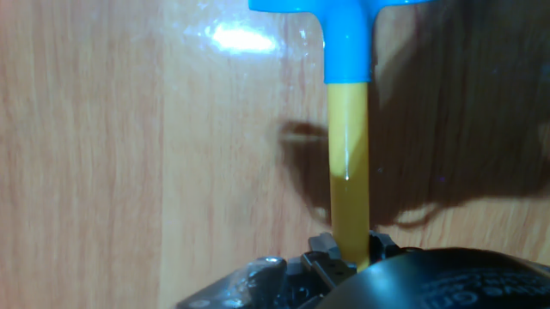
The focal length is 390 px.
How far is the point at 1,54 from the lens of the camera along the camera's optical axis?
23.4 cm

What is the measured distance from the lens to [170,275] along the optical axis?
0.936 feet

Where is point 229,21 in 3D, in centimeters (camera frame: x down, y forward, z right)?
(-7.5, 21.6, -2.9)

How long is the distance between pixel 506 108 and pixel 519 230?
8.3 cm

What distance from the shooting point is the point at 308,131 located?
23.6 centimetres

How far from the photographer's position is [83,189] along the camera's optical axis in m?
0.264

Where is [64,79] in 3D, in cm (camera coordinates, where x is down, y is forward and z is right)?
(-4.7, 23.6, -13.1)

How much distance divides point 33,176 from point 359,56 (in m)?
0.229

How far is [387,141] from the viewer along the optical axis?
234 mm

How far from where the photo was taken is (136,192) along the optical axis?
26.2 centimetres

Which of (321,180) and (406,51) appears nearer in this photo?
(406,51)

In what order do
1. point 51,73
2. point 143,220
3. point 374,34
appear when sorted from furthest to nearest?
1. point 143,220
2. point 51,73
3. point 374,34

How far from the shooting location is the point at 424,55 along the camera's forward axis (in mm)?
214

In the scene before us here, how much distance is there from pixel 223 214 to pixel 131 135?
0.256 feet

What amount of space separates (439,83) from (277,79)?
9.1 cm

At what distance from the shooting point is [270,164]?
9.69 inches

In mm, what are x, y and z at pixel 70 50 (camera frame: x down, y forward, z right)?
(-63, 229, -123)

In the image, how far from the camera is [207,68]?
22.7cm

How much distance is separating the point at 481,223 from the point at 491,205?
14 mm

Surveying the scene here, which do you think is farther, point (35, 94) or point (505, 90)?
point (35, 94)

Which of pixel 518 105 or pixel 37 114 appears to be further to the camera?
pixel 37 114

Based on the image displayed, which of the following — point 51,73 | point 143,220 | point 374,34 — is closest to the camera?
point 374,34

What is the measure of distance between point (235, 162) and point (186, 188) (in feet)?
0.128
